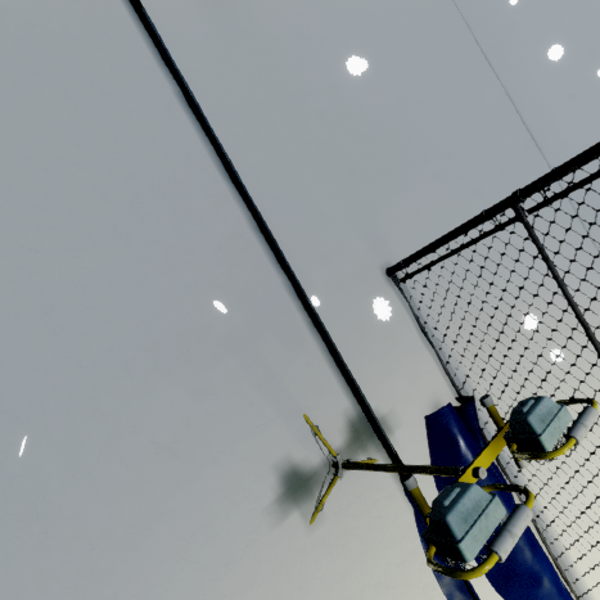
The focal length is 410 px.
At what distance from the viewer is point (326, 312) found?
3.54 meters

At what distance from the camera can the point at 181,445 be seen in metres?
2.86

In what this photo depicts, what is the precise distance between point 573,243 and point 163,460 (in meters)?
6.07

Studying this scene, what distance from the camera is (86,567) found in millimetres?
2419

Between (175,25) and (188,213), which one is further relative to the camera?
(175,25)

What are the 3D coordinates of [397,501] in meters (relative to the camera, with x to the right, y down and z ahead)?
(0.84, 1.73, 3.44)

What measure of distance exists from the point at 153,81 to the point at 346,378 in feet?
10.1

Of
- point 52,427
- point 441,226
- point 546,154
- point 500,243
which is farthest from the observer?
point 546,154

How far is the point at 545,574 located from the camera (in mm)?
3444

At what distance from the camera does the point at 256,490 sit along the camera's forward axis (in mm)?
2961

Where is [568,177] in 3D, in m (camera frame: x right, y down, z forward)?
(4.19, -1.89, 6.29)

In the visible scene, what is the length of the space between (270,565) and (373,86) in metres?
4.87

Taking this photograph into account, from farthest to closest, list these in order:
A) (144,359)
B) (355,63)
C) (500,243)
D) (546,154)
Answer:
(546,154)
(500,243)
(144,359)
(355,63)

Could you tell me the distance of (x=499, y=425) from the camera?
2.28 meters

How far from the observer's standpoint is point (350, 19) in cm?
501

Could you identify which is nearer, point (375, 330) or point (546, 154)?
point (375, 330)

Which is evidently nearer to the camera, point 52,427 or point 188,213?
point 52,427

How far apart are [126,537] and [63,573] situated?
1.14 feet

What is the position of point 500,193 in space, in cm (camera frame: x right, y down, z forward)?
(265, -139, 534)

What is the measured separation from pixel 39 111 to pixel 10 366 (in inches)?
74.6

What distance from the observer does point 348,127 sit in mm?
4393

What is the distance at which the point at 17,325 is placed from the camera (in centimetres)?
266

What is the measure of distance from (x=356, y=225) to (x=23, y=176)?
2.68 meters
